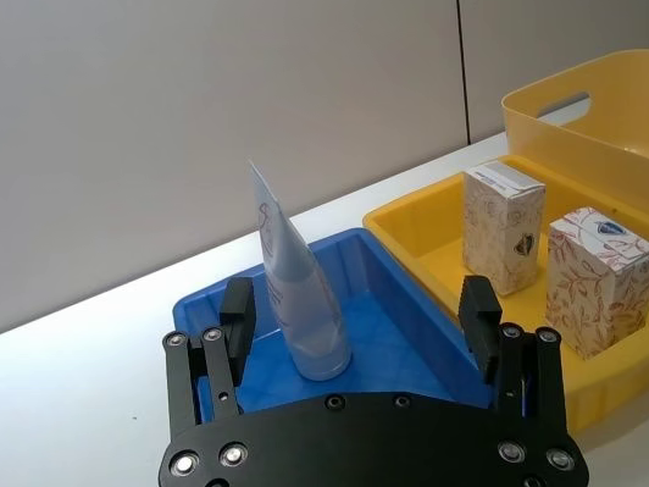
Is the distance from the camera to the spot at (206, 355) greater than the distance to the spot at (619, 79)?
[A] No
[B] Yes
[A] No
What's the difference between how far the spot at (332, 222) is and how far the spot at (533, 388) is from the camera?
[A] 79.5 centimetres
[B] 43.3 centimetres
[B] 43.3 centimetres
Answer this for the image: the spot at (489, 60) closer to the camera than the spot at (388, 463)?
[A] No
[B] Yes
[A] No
